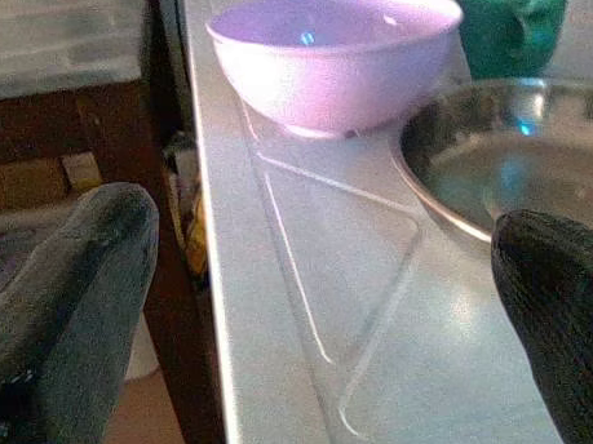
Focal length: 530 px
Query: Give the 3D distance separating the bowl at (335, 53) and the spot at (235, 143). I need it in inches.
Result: 3.6 in
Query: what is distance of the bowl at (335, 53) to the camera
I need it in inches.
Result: 9.4 in
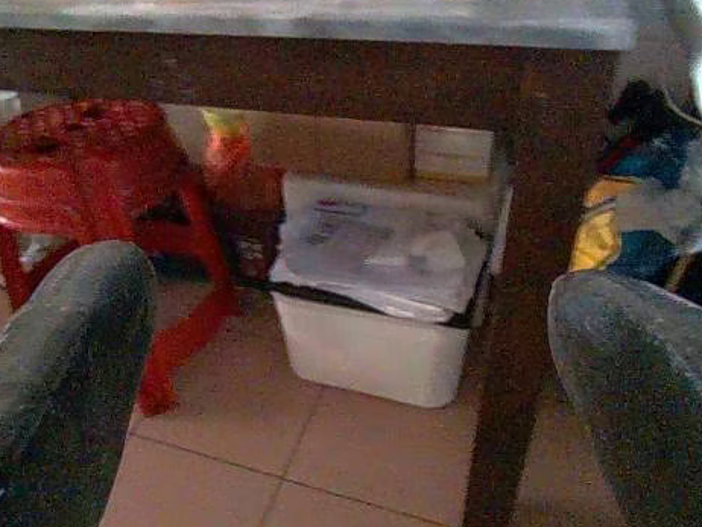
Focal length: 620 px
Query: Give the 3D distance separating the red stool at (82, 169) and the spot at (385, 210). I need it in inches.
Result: 19.1 in
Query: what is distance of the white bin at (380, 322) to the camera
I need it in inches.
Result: 36.7 in
